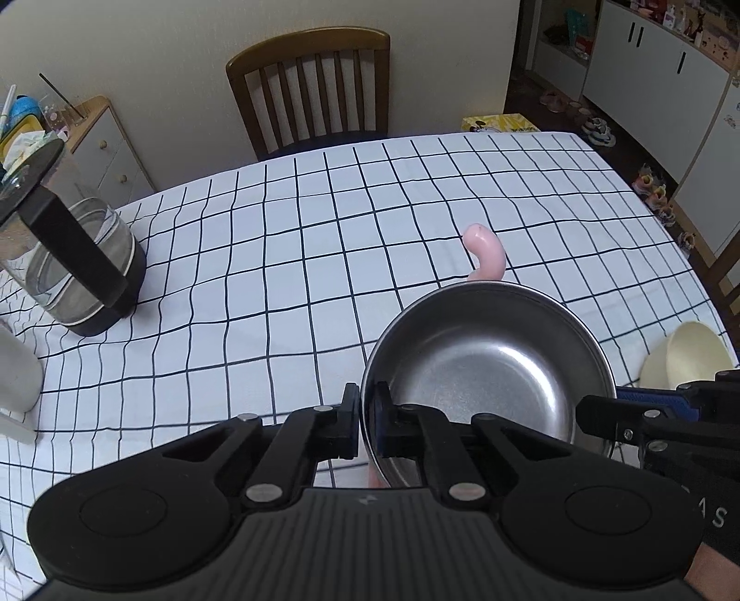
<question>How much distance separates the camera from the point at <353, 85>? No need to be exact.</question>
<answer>35 inches</answer>
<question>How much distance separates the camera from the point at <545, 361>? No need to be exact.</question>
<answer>7 inches</answer>
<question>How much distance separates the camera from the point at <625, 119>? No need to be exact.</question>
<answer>59 inches</answer>
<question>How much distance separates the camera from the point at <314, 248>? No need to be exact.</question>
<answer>13 inches</answer>
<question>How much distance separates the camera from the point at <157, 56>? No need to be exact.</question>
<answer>25 inches</answer>
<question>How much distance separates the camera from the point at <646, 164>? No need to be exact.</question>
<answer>58 inches</answer>
